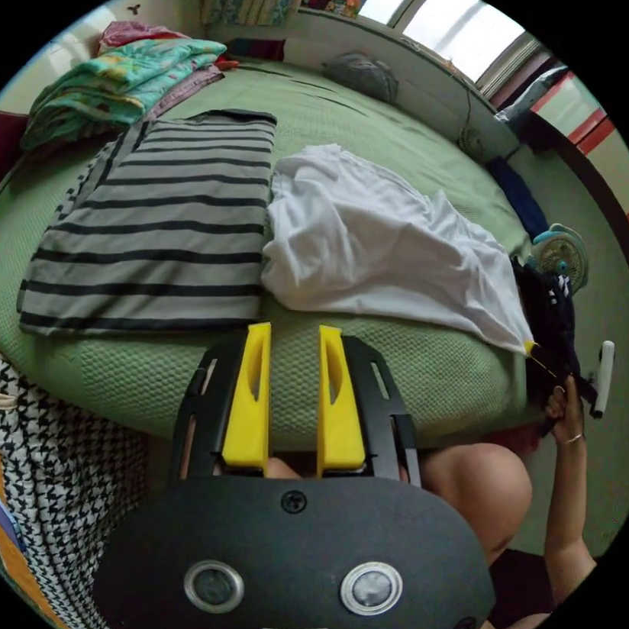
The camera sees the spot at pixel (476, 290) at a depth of 372 millimetres.
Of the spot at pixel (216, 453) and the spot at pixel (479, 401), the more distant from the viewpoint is the spot at pixel (479, 401).
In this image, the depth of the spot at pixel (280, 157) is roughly 304 millimetres.
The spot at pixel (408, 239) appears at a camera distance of 268 millimetres.
